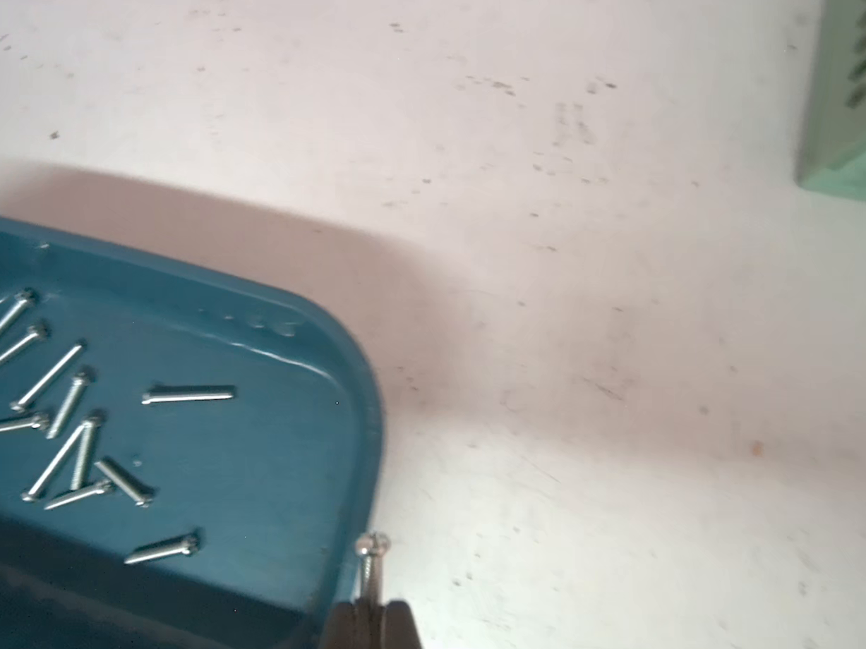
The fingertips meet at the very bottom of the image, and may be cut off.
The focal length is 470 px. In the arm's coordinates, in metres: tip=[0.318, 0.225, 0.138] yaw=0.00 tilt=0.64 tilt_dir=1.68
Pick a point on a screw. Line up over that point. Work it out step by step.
Screw: at (24, 300)
Where the gripper would land: (407, 525)
Offset right in the image ≈ -0.201 m
Offset up in the image ≈ 0.103 m
Image right, in the arm's axes = (cos(yaw), sin(yaw)) = (cos(0.00), sin(0.00)) = (1.000, 0.000)
Image up, in the arm's axes = (-sin(yaw), cos(yaw)) = (0.000, 1.000)
Move = offset right × image right + offset up × image up = -0.201 × (1.000, 0.000) + 0.103 × (0.000, 1.000) = (-0.201, 0.103) m
New position = tip + move = (0.318, 0.225) + (-0.201, 0.103) = (0.117, 0.328) m
Length of the move = √((-0.201)² + 0.103²) = 0.226 m
Lined up already (within 0.02 m)? 0.226 ≥ 0.02, so no
